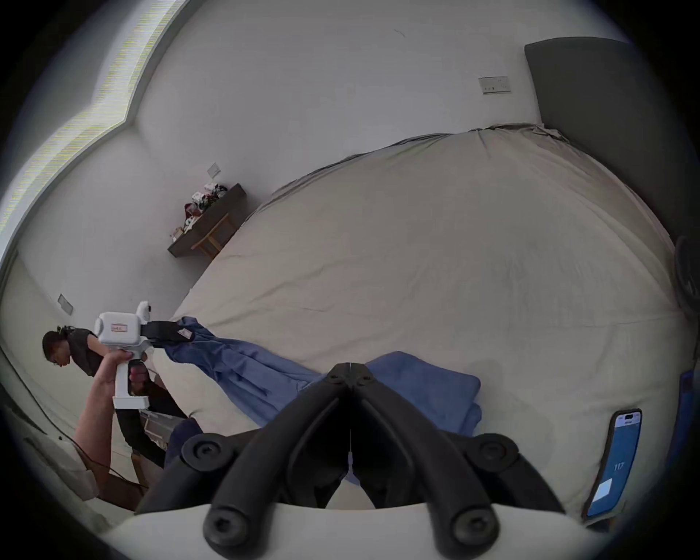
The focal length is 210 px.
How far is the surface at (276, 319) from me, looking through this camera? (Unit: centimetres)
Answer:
45.3
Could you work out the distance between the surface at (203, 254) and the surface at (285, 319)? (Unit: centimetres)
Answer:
220.1
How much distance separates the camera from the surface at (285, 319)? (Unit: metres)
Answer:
0.439
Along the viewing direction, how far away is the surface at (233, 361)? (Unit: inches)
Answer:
13.7
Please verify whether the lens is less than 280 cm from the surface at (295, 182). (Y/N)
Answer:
Y
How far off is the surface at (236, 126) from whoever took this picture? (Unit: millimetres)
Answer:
1104
